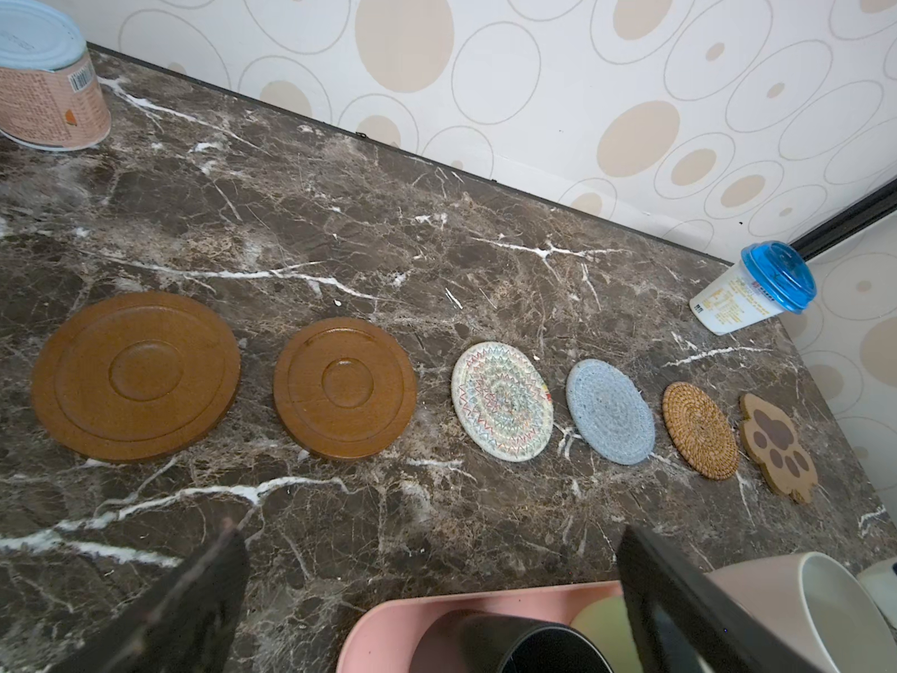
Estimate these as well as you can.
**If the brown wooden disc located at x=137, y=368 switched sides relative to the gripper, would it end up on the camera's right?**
Yes.

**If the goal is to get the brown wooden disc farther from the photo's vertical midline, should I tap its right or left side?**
Right.

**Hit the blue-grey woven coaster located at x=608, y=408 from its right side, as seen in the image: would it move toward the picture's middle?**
Yes.

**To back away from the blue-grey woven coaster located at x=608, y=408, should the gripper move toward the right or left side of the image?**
Left.

